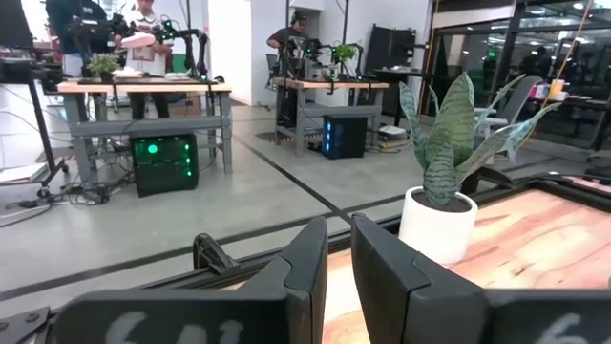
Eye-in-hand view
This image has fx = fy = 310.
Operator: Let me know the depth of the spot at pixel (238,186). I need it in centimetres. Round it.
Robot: 273
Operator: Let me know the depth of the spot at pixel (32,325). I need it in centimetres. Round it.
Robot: 26
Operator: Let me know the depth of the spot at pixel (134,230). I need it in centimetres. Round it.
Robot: 199
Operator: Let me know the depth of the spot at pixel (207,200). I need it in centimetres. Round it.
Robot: 246
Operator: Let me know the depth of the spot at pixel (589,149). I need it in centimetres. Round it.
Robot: 399
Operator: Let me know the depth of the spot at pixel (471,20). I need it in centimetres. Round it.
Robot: 494
